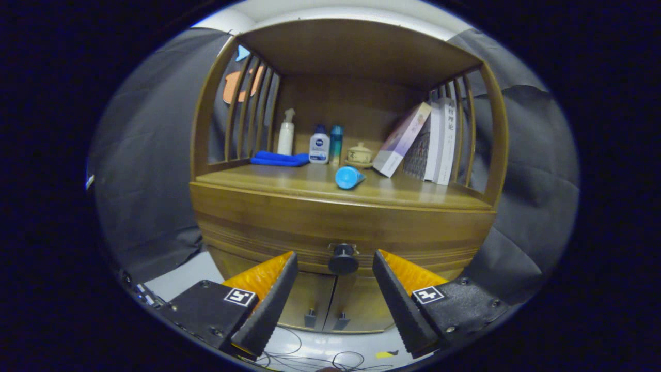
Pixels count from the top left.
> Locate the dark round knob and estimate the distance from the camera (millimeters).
[343, 259], 184mm
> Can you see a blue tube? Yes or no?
yes
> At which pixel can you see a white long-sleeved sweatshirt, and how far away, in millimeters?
white long-sleeved sweatshirt not visible
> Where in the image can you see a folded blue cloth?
[279, 158]
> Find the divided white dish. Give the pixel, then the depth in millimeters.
divided white dish not found
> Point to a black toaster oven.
black toaster oven not found
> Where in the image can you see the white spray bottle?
[285, 135]
